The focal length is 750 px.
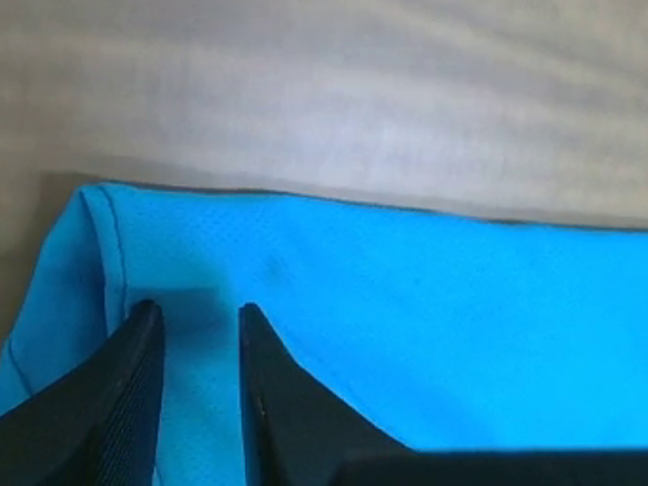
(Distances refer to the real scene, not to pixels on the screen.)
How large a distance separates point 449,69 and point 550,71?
28 mm

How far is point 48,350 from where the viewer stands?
0.14m

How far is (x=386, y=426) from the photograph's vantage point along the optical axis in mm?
179

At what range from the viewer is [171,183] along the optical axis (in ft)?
0.49

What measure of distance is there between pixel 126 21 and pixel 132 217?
0.124 ft

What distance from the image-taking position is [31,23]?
0.429ft

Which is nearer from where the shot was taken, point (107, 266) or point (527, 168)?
point (107, 266)

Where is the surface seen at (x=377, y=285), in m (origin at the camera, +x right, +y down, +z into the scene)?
(0.012, 0.010, 0.171)

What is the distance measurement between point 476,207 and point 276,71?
6.1cm

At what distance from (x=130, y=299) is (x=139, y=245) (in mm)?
11

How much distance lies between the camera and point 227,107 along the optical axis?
0.15 metres

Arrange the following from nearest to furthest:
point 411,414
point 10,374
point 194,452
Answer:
point 10,374
point 194,452
point 411,414

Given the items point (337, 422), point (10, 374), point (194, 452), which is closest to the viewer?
point (337, 422)

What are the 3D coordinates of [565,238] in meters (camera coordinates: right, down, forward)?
(0.059, -0.001, 0.193)

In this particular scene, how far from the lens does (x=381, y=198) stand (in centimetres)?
17.1

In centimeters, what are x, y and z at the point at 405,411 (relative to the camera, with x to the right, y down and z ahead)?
(1.9, 4.0, 18.0)

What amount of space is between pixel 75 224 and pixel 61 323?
20 millimetres

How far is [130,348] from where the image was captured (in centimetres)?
11.2

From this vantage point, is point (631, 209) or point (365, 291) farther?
point (631, 209)

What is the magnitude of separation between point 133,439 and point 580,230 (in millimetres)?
135

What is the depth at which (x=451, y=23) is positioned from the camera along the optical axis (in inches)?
6.70

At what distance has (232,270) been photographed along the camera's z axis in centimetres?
15.4

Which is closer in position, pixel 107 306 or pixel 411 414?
pixel 107 306
